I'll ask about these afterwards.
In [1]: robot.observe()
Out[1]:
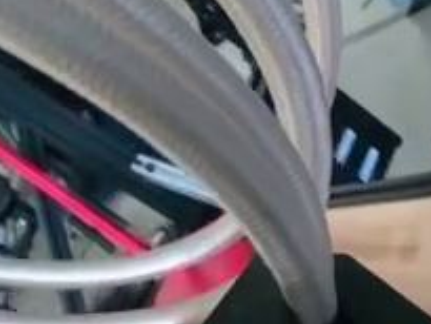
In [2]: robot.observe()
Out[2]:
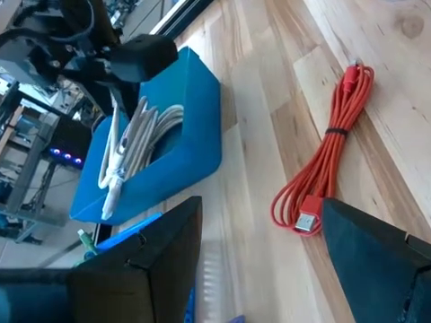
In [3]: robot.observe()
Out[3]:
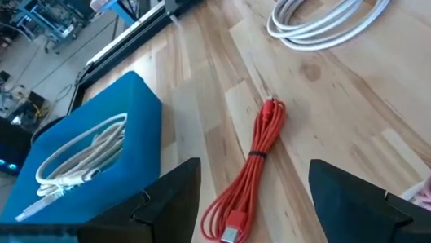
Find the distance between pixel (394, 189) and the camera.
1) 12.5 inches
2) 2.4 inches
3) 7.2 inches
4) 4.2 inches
3) 7.2 inches
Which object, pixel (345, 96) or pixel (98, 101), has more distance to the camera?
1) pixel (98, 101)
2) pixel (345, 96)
1) pixel (98, 101)
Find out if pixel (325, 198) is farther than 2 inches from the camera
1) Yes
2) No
1) Yes
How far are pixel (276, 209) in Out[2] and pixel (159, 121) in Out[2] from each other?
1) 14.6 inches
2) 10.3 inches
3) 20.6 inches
2) 10.3 inches
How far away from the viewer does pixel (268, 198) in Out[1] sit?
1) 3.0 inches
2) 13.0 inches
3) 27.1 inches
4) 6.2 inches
1) 3.0 inches
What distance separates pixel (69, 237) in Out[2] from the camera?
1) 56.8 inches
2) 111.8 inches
2) 111.8 inches
